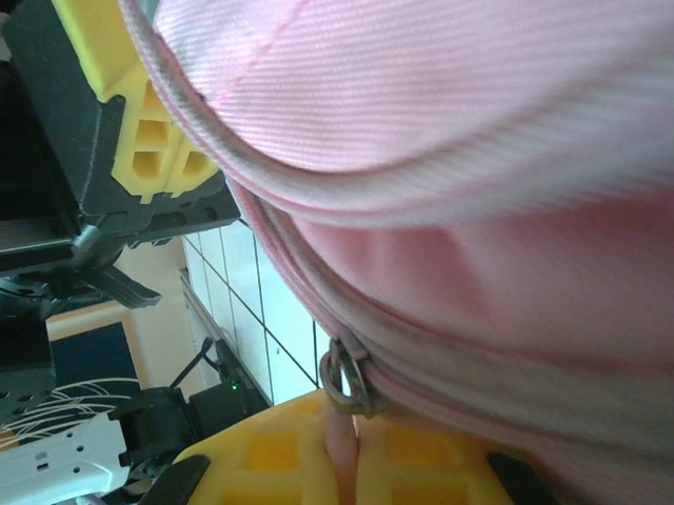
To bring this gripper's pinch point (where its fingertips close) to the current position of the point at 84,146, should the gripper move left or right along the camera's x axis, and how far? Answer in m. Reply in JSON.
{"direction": "left", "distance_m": 0.068}

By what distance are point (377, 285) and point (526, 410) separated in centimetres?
3.0

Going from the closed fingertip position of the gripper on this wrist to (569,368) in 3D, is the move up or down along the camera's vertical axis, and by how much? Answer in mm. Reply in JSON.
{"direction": "up", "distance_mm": 19}

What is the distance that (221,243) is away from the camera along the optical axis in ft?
1.495

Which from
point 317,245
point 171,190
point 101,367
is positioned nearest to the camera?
point 317,245

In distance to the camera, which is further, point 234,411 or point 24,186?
point 234,411

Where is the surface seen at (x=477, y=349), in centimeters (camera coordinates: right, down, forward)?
(2.2, 1.4, 6.4)

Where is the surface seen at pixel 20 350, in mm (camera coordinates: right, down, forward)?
(-163, 48, 212)

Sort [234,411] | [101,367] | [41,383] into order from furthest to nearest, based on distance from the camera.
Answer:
1. [101,367]
2. [234,411]
3. [41,383]

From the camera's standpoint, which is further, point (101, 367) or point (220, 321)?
point (101, 367)

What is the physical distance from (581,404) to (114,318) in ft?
2.547

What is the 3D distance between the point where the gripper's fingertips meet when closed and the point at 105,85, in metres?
0.094

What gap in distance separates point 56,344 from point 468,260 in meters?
0.788

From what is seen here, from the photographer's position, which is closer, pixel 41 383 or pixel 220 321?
pixel 41 383

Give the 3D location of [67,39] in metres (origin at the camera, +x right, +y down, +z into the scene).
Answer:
(-0.065, -0.053, 0.100)

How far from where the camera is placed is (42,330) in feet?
0.741

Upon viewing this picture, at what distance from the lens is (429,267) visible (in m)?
0.066

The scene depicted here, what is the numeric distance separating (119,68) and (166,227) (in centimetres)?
6.8

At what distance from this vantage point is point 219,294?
526 mm

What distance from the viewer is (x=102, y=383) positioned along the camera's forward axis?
74.0 centimetres

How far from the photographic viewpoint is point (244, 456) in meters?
0.065

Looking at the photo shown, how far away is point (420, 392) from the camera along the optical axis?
70 millimetres

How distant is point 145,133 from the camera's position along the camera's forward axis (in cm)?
11.6

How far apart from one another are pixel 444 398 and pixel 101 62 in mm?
105

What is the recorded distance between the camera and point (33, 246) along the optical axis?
0.429 feet

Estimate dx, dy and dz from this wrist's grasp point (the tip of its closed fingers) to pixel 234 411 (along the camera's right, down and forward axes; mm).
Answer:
(-120, 144, 385)

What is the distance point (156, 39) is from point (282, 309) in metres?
0.273
